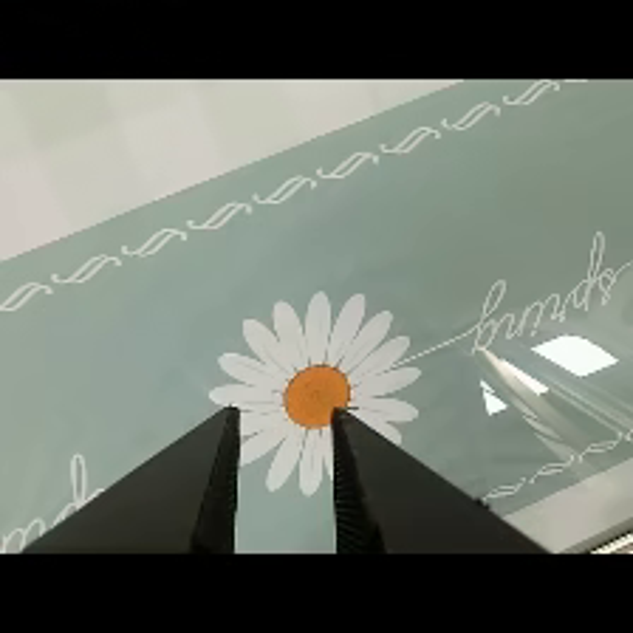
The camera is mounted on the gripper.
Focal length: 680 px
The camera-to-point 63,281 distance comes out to 0.319 metres.
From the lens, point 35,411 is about 0.334 metres away.
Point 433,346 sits 0.379 metres from the camera.
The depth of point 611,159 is 0.372 metres.
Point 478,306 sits 0.378 metres from the camera.
